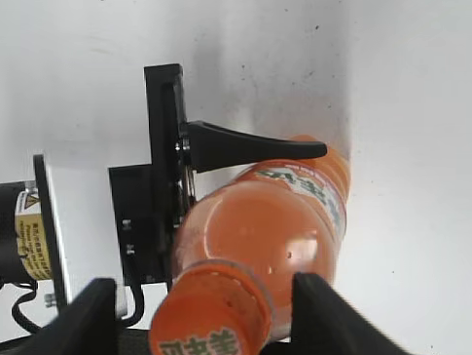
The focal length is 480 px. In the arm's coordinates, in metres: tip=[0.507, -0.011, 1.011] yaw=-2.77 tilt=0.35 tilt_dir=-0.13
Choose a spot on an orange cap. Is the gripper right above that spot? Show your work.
Orange cap: at (210, 325)
Spot straight below the gripper: (212, 299)
Error right in the image ≈ 0.001 m
Error up in the image ≈ -0.006 m
Image right, in the arm's axes = (cos(yaw), sin(yaw)) = (cos(-2.77), sin(-2.77)) = (-0.932, -0.363)
Image up, in the arm's axes = (-sin(yaw), cos(yaw)) = (0.363, -0.932)
Move = error right * image right + error up * image up = 0.001 * (-0.932, -0.363) + (-0.006) * (0.363, -0.932) = (-0.003, 0.005) m
Goal = tip + move = (0.507, -0.011) + (-0.003, 0.005) = (0.504, -0.006) m
Length of the move = sqrt((-0.003)^2 + 0.005^2) = 0.006 m
Lined up (within 0.02 m)? 0.006 < 0.02, so yes
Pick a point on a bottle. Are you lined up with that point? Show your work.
Bottle: at (271, 226)
Spot straight below the gripper: (212, 299)
Error right in the image ≈ 0.009 m
Error up in the image ≈ 0.009 m
Image right, in the arm's axes = (cos(yaw), sin(yaw)) = (cos(-2.77), sin(-2.77)) = (-0.932, -0.363)
Image up, in the arm's axes = (-sin(yaw), cos(yaw)) = (0.363, -0.932)
Move = error right * image right + error up * image up = 0.009 * (-0.932, -0.363) + 0.009 * (0.363, -0.932) = (-0.005, -0.012) m
Goal = tip + move = (0.507, -0.011) + (-0.005, -0.012) = (0.502, -0.023) m
Length of the move = sqrt((-0.005)^2 + (-0.012)^2) = 0.013 m
Lined up (within 0.02 m)? 0.013 < 0.02, so yes
